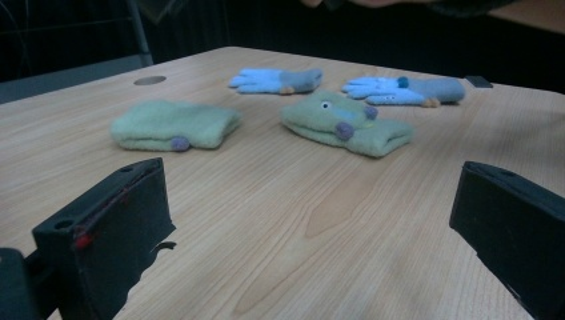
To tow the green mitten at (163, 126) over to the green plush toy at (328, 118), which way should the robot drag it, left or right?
Right.
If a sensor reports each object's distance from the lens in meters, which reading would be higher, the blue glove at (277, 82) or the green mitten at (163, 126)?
The blue glove.
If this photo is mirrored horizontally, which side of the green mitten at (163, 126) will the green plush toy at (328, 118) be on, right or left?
Left.
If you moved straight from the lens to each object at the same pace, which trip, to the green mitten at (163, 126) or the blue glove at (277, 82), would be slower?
The blue glove.
